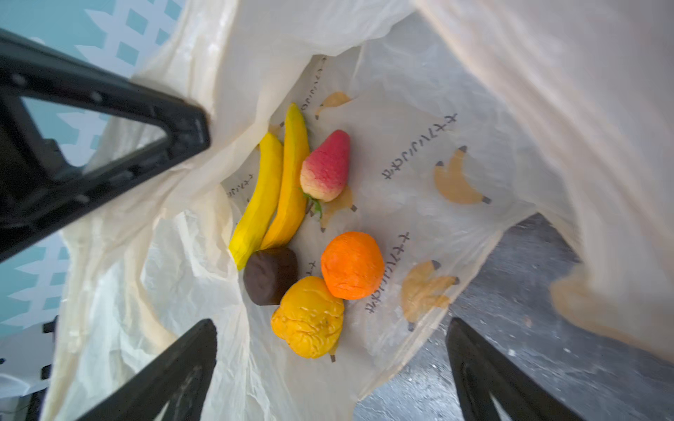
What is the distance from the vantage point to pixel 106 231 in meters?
0.101

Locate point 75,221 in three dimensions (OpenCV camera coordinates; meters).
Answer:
(-0.101, 0.007, 0.093)

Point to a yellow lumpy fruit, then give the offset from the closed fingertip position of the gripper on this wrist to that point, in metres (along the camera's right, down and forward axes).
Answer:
(308,317), offset (-0.021, 0.043, 0.112)

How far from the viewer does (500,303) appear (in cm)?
18.3

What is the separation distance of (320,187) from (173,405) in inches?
6.93

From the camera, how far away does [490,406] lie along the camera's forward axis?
0.243 feet

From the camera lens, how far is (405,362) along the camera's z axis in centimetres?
21.1

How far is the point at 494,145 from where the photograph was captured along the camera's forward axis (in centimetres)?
19.7

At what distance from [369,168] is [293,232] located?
0.369ft

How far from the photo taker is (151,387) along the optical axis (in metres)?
0.063

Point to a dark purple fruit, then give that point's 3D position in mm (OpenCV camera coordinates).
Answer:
(270, 275), at (-65, 71, 248)

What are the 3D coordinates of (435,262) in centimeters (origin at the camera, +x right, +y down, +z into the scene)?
(9.3, 4.8, 20.9)

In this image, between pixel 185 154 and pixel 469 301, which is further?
pixel 469 301

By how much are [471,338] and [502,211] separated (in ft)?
0.478

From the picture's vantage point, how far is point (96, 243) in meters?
0.100

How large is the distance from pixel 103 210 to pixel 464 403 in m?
0.155

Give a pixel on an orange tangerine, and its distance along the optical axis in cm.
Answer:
[352, 265], 21.1 cm

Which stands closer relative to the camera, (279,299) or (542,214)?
(542,214)

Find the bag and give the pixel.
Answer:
[474, 91]

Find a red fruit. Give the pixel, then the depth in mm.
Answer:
[326,168], 228 mm

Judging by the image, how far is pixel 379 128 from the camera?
254mm

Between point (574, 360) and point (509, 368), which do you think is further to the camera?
point (574, 360)
